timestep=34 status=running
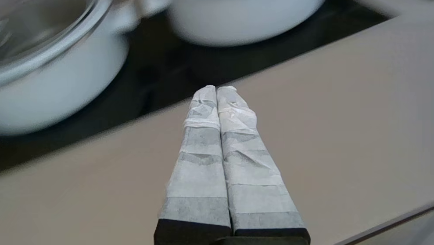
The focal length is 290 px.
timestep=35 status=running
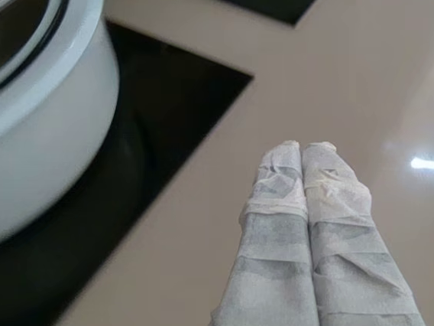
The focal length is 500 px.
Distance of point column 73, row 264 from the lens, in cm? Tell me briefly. The depth is 38.6 centimetres.
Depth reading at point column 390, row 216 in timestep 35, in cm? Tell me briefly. I'd estimate 40.6 centimetres.
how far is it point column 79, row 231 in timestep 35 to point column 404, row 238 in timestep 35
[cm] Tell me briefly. It's about 26.2 centimetres.
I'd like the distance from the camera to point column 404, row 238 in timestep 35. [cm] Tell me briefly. Estimated at 39.0 centimetres.
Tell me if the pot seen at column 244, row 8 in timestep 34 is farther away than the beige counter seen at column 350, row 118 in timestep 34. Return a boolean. true
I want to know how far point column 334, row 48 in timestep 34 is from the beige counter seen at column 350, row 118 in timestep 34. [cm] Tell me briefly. Somewhere around 15.7 centimetres.
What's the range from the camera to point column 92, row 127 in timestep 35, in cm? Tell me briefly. Depth: 42.9 centimetres.
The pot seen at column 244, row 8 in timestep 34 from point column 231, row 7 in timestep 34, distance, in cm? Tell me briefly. They're about 2.1 centimetres apart.
